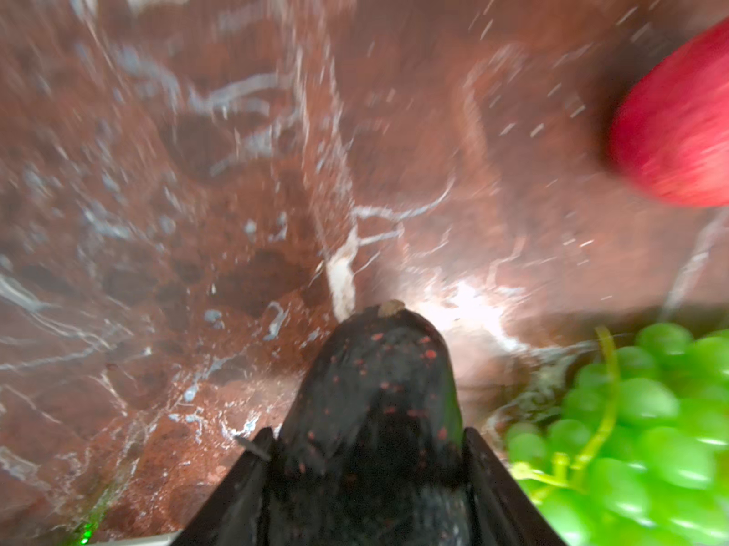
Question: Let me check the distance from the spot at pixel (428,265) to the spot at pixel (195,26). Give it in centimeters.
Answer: 11.7 centimetres.

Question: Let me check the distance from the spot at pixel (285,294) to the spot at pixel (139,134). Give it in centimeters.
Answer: 7.4 centimetres.

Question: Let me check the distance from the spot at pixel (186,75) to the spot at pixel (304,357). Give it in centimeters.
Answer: 10.9 centimetres.

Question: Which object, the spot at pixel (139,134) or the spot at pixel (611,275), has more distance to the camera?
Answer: The spot at pixel (611,275).

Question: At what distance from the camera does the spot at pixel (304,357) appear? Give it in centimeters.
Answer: 13.6 centimetres.

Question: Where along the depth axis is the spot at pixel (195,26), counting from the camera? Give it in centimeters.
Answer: 10.3 centimetres.

